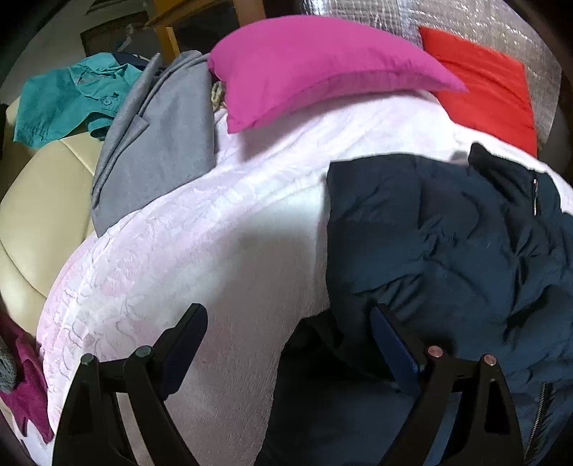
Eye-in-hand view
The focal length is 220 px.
What's the distance to pixel [209, 372] from the camera position in cm? Format: JSON
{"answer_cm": 14.1}

Range to pixel [311, 335] in cm? Format: JSON
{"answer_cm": 13.6}

From where the camera is, is pixel [369, 168] the more distant one compared to pixel [182, 404]? Format: JSON
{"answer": true}

Say how much deeper pixel [192, 92] sits than pixel [260, 356]. Report lengths in cm. Format: JSON
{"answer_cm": 16.5}

